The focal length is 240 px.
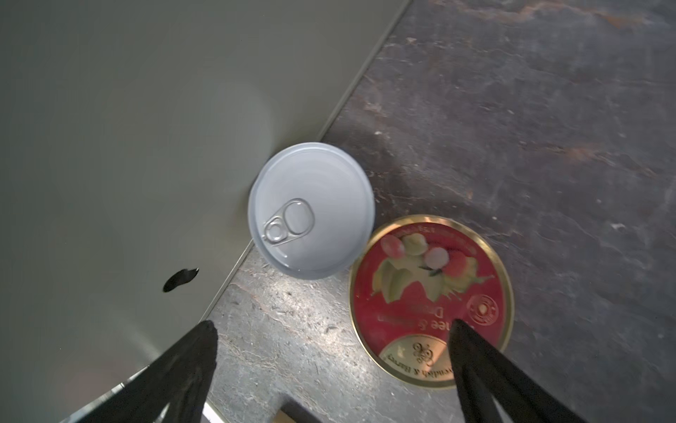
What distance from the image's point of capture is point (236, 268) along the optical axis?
200 mm

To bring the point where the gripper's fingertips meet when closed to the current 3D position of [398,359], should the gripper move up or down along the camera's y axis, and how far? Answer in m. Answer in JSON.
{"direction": "down", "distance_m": 0.041}

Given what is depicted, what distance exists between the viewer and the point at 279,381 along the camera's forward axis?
0.194 meters

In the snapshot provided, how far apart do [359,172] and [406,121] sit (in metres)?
0.088

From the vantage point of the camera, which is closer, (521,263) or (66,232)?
(66,232)

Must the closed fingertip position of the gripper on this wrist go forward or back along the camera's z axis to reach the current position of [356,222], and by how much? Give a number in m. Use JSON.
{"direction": "forward", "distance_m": 0.043}

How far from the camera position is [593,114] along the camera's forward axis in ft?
0.581

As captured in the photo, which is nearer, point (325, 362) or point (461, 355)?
point (461, 355)

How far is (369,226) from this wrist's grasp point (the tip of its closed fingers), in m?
0.060

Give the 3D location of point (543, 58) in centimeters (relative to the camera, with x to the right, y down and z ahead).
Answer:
(16.6, -10.5, 18.5)

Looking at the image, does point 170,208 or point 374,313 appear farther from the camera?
point 374,313

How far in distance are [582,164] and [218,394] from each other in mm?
335

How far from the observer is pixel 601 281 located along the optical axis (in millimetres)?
168

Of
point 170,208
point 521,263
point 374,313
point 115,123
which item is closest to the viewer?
point 115,123

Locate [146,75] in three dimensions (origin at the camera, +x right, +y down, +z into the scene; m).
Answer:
(-0.055, -0.035, 0.070)

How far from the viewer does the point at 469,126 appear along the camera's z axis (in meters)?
0.189

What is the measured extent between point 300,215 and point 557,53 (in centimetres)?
22.9

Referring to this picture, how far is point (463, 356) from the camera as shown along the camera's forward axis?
83mm

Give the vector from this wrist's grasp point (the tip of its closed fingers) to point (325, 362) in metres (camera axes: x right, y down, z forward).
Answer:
(-0.005, 0.071, 0.096)

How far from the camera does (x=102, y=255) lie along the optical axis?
89mm

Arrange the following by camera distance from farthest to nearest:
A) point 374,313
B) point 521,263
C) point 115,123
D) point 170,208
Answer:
point 521,263 → point 374,313 → point 170,208 → point 115,123

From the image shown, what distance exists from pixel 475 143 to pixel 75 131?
0.222 m

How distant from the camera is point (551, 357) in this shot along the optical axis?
169 mm

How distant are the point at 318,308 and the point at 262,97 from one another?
15.3cm

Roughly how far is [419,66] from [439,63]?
0.017 m

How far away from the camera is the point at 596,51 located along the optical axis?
18.0 cm

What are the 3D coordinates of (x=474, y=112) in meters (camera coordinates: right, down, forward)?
(0.113, -0.067, 0.189)
